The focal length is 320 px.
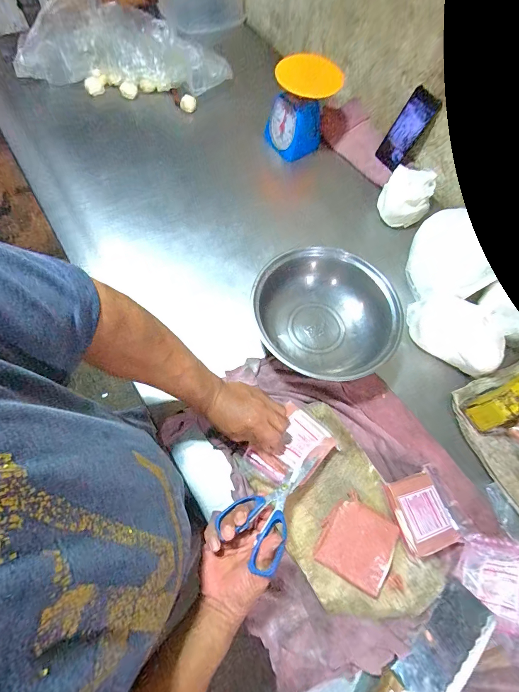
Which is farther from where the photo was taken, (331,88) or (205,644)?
(331,88)

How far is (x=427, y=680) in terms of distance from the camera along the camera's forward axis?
45.3 cm

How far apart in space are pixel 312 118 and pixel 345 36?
262mm

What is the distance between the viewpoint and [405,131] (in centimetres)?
79.1

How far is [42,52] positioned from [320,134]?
0.786 m

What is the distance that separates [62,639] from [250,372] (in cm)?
43.0

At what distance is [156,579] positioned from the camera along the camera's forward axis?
28.8 cm

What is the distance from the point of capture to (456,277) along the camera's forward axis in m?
0.665

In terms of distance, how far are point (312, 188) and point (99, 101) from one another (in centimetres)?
67.6

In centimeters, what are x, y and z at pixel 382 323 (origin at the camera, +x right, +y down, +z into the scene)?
(23.0, -4.2, 59.5)

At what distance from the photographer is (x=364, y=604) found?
0.455 metres

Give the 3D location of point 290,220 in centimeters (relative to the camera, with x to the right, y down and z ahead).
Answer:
(8.7, -35.4, 89.4)

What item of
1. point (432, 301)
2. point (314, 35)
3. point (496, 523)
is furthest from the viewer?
point (314, 35)

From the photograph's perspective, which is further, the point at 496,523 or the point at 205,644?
the point at 496,523

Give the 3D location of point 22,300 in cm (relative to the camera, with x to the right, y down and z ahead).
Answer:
(-18.1, -3.5, 24.3)

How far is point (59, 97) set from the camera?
926 mm

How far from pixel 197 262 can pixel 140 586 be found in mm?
622

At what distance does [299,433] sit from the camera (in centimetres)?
52.3

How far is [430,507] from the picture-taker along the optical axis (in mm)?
512

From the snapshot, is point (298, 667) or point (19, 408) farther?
point (298, 667)

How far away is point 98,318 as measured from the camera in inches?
12.51

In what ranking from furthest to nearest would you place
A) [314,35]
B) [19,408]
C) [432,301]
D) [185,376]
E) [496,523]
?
[314,35], [432,301], [496,523], [185,376], [19,408]

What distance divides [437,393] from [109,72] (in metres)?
1.165
